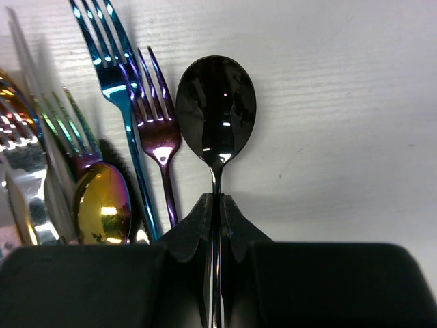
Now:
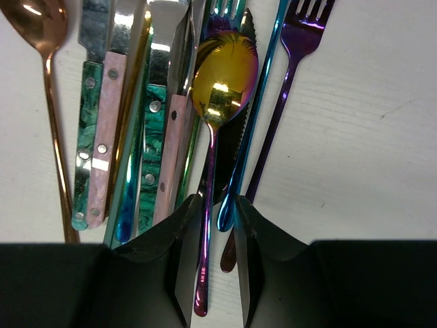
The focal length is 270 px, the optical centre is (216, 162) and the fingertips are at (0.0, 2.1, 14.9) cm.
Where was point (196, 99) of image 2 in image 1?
[88, 232]
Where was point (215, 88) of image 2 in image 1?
[104, 214]
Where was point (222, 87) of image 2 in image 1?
[111, 209]
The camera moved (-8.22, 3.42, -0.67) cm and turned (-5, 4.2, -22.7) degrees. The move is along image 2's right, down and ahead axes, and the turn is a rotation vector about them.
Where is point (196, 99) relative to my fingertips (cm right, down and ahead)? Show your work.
Same point in image 1: (88, 232)
Lens distortion: small
With the camera's turn undone = (88, 232) rotated by (5, -4.2, 22.7) degrees = (52, 150)
Shift in x = 52 − 196 = -144 px
Pixels from centre = 52 − 216 = -164 px
Depth = (focal length × move right − pixels from centre × move ahead) ÷ shift = (270 × (-8.22) − (-164) × (-0.67)) ÷ (-144) = (-2219.4 − 109.88) ÷ (-144) = -2329.28 ÷ (-144) = 16.2 cm
Right of the camera = (x − centre x) × depth ÷ focal length = (196 − 216) × 16.2 ÷ 270 = -1.2 cm
Down from the camera = (y − centre y) × depth ÷ focal length = (99 − 162) × 16.2 ÷ 270 = -3.8 cm
From the fingertips = (right, down, depth) − fingertips = (-1.2, -3.8, 16.2) − (0.0, 2.1, 14.9) = (-1.2, -5.9, 1.3) cm
Between the fingers? no
